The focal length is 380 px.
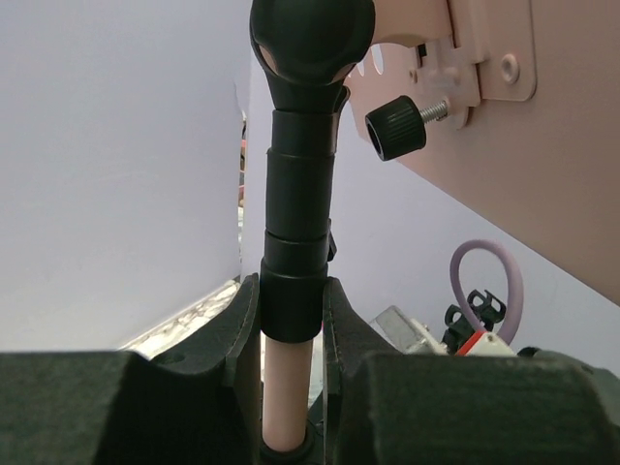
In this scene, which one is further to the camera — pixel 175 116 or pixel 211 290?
pixel 211 290

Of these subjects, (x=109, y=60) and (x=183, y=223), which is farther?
(x=183, y=223)

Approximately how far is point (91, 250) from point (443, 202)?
581 millimetres

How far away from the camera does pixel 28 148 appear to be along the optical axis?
18.40 inches

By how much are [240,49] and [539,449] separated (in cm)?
83.6

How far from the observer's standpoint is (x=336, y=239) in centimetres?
79.5

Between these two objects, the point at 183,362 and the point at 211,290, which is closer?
the point at 183,362

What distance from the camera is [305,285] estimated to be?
0.426 ft

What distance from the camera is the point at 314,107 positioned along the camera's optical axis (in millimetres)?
111

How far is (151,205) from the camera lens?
659 millimetres

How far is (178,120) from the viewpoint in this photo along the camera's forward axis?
662mm

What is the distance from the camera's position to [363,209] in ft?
2.440

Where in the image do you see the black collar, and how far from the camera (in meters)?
(291,291), 0.129 meters

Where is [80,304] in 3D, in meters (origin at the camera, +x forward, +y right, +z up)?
(0.587, -0.362, -0.105)

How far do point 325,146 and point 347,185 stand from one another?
0.634 meters

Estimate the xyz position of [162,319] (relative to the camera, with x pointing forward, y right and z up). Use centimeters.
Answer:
(75.0, -29.9, -16.3)

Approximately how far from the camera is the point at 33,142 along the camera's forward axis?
470 mm

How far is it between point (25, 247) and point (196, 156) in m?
0.323
